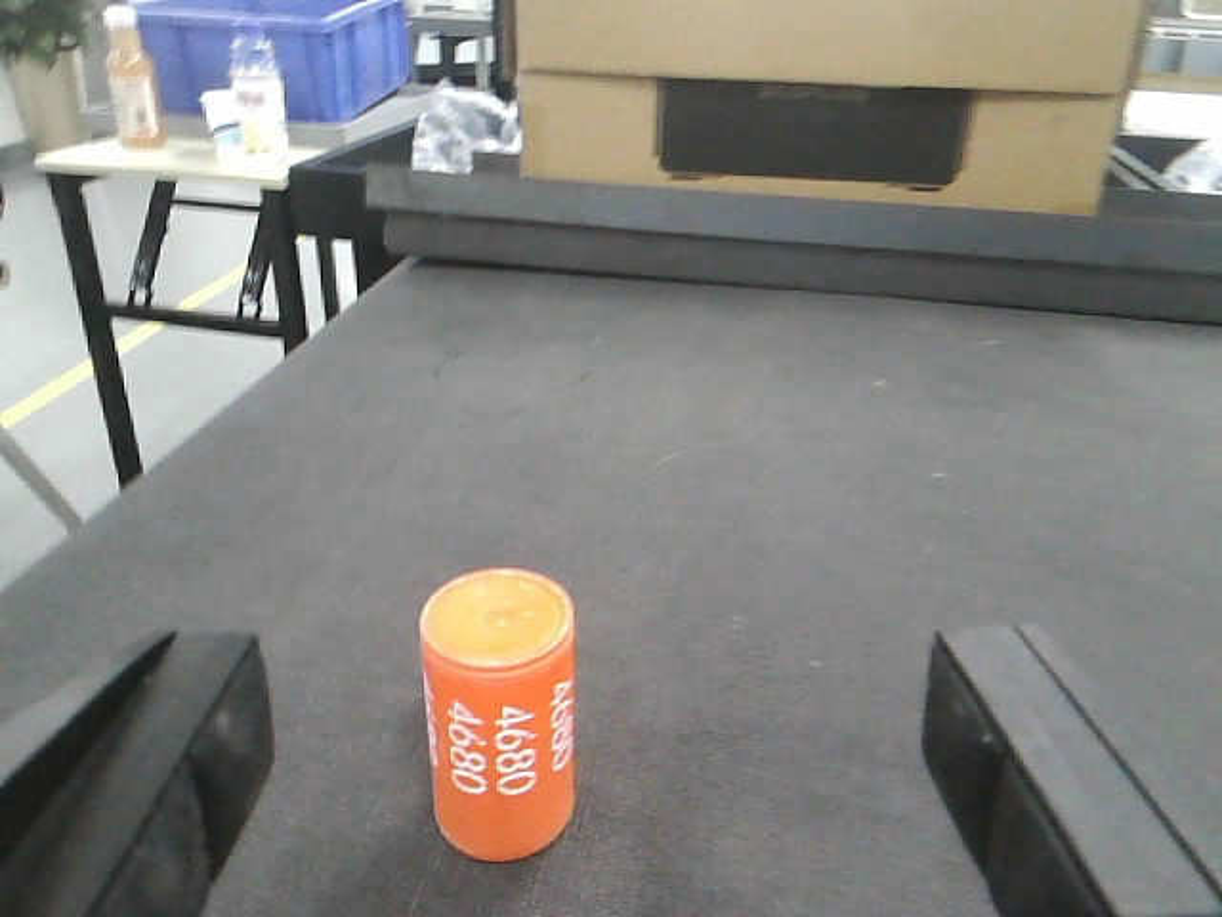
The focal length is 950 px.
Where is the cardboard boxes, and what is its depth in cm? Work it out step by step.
Pixel: (821, 98)
Endpoints: (522, 106), (1121, 106)
Apparent span = 1121 − 522 = 599 px
Actual span ≈ 46.5 cm
Distance from the camera = focal length × actual span ÷ apparent span = 950 × 46.5 ÷ 599 = 73.7 cm
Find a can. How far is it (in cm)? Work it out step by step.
Pixel: (499, 715)
Endpoints: (493, 570), (514, 860)
Apparent span = √((514 − 493)² + (860 − 570)²) = 291 px
Actual span ≈ 9.0 cm
Distance from the camera = focal length × actual span ÷ apparent span = 950 × 9.0 ÷ 291 = 29.4 cm
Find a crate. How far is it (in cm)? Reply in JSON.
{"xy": [316, 48], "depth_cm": 138.8}
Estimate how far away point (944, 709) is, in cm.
10.4
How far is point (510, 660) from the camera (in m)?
0.273
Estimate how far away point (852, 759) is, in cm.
34.5
